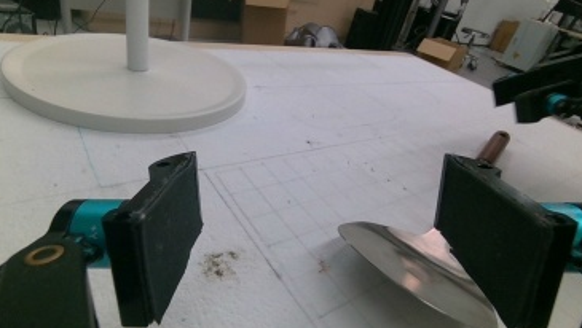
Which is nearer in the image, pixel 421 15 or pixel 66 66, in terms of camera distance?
pixel 66 66

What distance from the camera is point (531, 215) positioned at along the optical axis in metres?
0.071

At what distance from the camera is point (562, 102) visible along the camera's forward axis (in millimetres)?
264

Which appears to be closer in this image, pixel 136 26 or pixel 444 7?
pixel 136 26

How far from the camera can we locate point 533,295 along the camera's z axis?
0.071m

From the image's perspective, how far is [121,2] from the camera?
1.773m

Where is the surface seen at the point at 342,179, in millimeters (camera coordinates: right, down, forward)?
(40, 12, 274)

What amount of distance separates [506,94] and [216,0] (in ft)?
8.750

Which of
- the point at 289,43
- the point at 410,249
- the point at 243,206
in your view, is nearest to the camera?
the point at 410,249

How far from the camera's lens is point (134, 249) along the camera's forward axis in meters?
0.065

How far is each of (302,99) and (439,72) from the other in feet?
1.334

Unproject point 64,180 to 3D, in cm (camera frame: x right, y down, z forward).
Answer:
(-13.4, 1.0, 20.2)

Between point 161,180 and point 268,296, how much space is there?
0.112m

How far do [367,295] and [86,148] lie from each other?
202 mm

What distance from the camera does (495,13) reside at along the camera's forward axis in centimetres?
463.0

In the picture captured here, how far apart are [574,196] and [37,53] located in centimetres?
53.4

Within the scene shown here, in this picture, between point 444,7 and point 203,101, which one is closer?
point 203,101

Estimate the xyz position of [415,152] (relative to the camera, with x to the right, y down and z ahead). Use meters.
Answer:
(0.123, -0.012, 0.345)

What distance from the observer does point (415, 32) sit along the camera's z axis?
3.620 m

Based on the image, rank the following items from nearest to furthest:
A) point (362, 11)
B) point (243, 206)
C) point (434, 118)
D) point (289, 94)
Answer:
point (243, 206) < point (289, 94) < point (434, 118) < point (362, 11)

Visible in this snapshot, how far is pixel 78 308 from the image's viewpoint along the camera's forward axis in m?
0.047

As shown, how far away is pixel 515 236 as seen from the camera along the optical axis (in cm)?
7.5

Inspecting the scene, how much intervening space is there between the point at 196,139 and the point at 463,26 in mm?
4807
